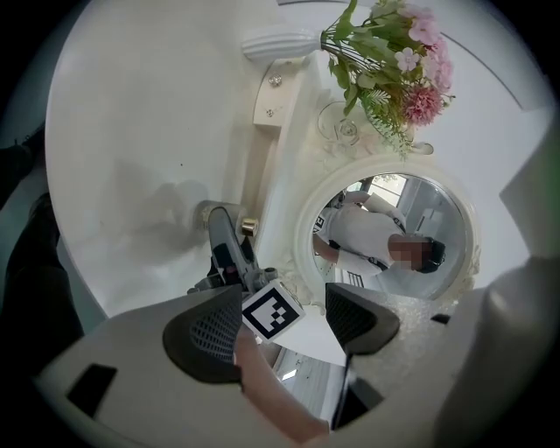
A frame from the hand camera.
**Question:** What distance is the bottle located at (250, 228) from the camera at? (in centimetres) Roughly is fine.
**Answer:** Somewhere near 20cm.

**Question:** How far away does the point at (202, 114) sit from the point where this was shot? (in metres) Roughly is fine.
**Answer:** It's about 0.13m away.

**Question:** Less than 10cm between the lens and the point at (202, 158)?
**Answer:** no

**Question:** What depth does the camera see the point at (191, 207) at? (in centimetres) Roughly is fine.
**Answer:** The depth is 19cm.

